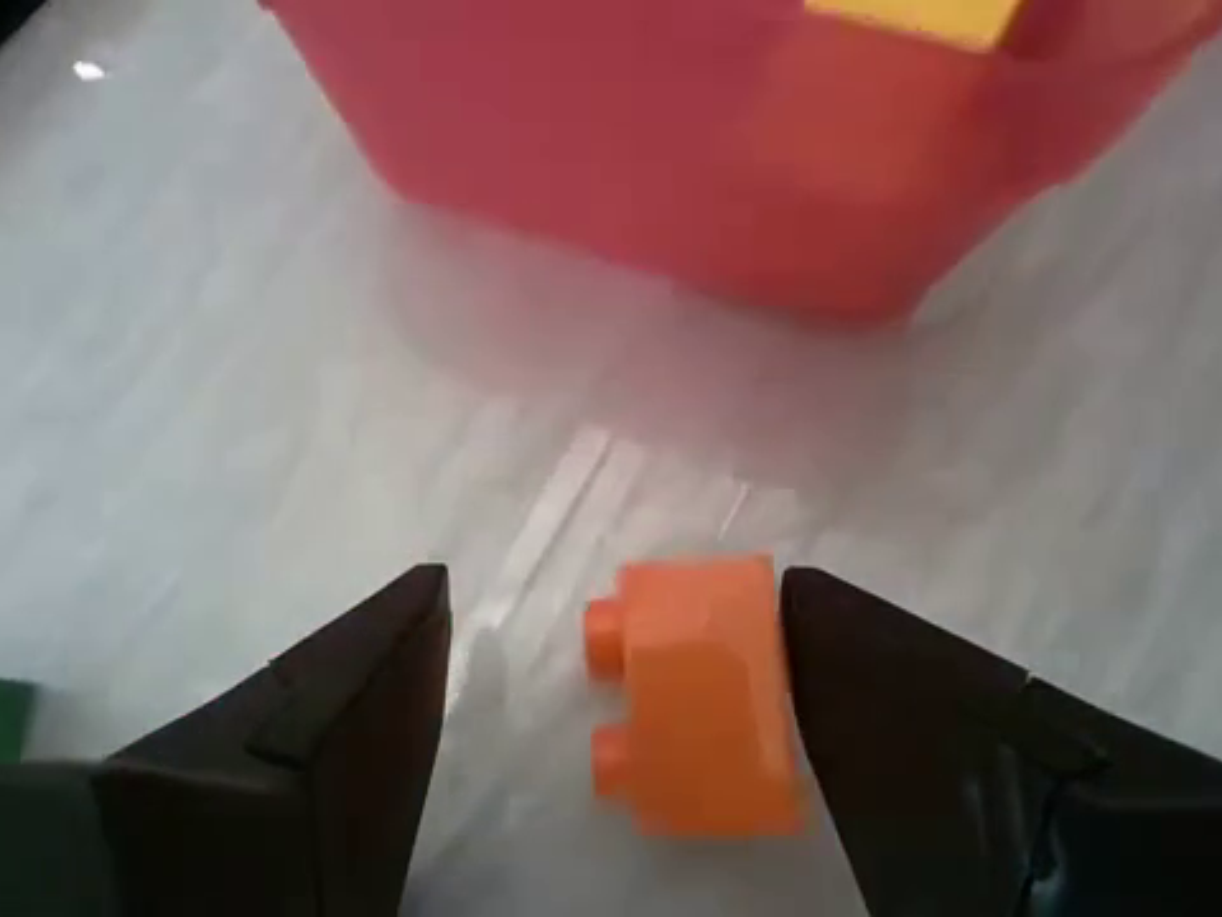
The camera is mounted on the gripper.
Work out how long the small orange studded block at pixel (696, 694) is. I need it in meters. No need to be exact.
0.03m end to end.
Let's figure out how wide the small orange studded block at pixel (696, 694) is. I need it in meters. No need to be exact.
Best guess: 0.02m.
